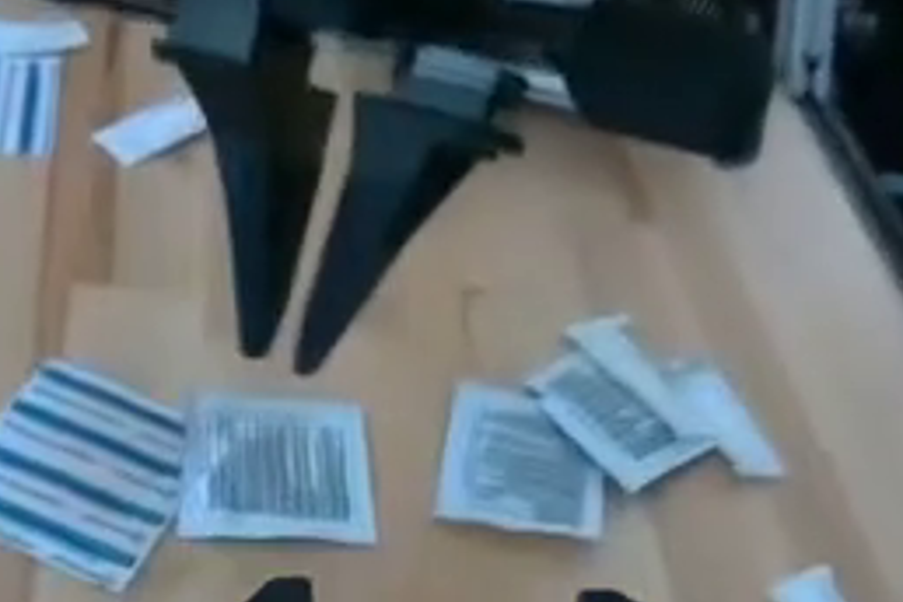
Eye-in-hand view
Operator: How wide is the white wipe packet at x=281, y=449, so I know how far to open the claw?
Robot: 52 millimetres
Operator: How far is the white wipe packet at x=281, y=449 to the blue-and-white striped packet at x=61, y=484?
Robot: 63 millimetres
